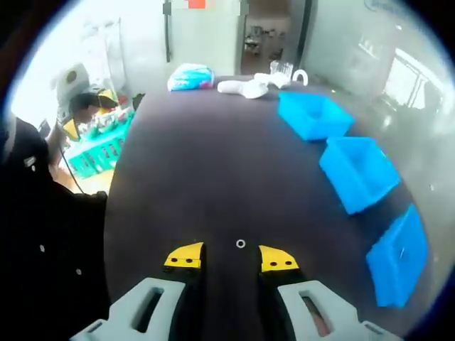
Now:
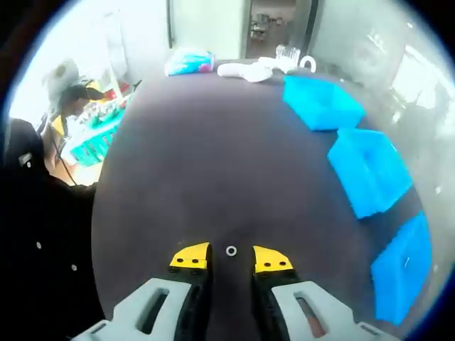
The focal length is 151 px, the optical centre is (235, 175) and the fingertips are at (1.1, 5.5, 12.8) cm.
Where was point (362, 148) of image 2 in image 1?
[350, 154]
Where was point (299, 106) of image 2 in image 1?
[293, 119]
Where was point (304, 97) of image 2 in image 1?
[297, 110]
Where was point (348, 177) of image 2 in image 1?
[339, 180]
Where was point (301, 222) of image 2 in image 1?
[296, 221]
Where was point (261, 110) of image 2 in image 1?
[259, 124]
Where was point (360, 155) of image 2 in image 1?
[348, 160]
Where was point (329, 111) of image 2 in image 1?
[320, 122]
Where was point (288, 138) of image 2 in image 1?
[283, 148]
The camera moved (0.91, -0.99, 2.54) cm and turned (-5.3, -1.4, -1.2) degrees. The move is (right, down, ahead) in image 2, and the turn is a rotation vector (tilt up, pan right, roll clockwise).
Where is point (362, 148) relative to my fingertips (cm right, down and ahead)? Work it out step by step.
In image 1: (350, 154)
Lens distortion: too large to triangulate
Estimated depth: about 19.5 cm
Right of the camera: about 22.6 cm
Down from the camera: about -4.7 cm
Offset = (right, down, depth) - fingertips = (22.6, -4.7, 19.5) - (1.1, 5.5, 12.8) = (21.5, -10.2, 6.7) cm
Between the fingers? no
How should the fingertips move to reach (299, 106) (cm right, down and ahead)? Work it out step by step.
In image 1: (293, 119)
Lens distortion: too large to triangulate
Estimated depth: about 23.5 cm
Right of the camera: about 11.7 cm
Down from the camera: about -12.4 cm
Offset = (right, down, depth) - fingertips = (11.7, -12.4, 23.5) - (1.1, 5.5, 12.8) = (10.6, -17.9, 10.7) cm
Between the fingers? no
